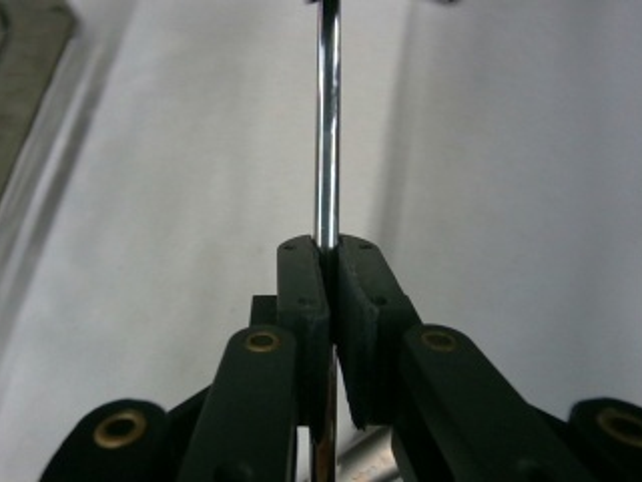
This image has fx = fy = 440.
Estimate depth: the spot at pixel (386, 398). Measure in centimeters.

7.8 centimeters

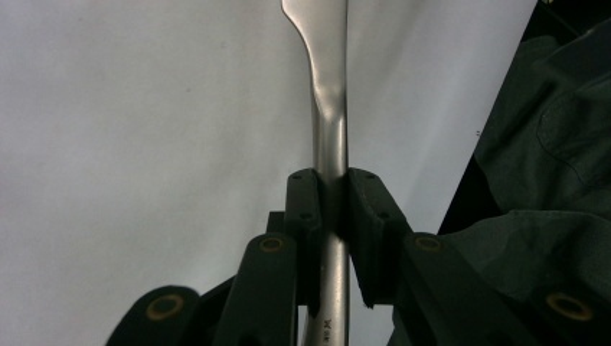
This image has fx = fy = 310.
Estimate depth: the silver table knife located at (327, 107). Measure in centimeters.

9.1 centimeters

